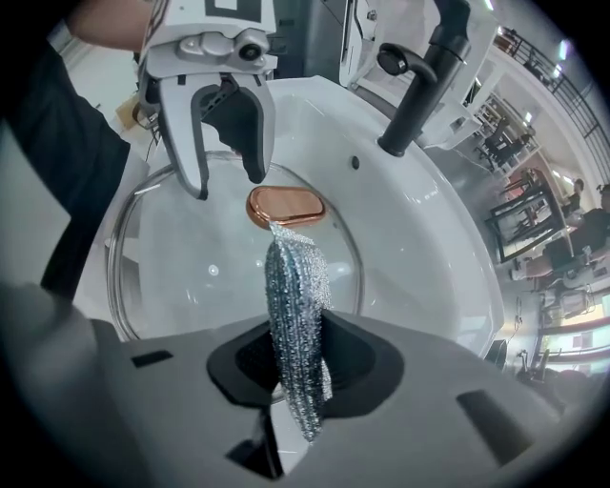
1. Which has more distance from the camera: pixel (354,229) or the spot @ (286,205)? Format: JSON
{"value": "pixel (354,229)"}
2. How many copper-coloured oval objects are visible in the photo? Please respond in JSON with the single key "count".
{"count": 1}
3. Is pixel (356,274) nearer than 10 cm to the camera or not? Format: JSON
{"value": false}
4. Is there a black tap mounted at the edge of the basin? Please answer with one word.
Yes
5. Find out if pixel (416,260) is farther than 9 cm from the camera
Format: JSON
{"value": true}
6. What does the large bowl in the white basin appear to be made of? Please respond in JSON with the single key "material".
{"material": "clear glass or plastic"}
